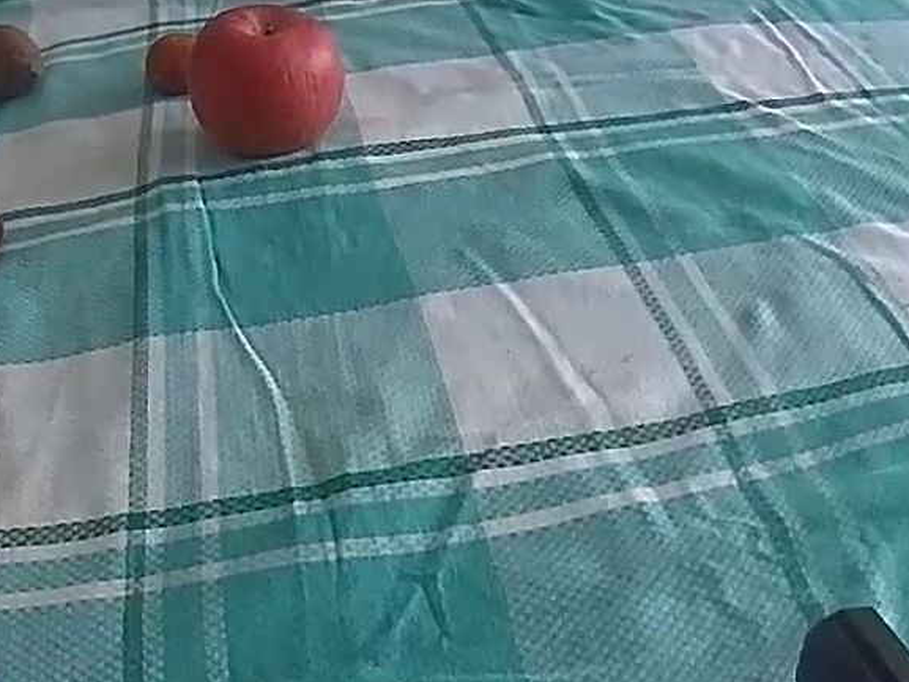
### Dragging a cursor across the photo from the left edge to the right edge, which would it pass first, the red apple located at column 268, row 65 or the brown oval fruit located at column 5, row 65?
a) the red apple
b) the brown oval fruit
b)

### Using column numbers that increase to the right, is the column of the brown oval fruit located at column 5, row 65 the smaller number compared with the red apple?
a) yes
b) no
a)

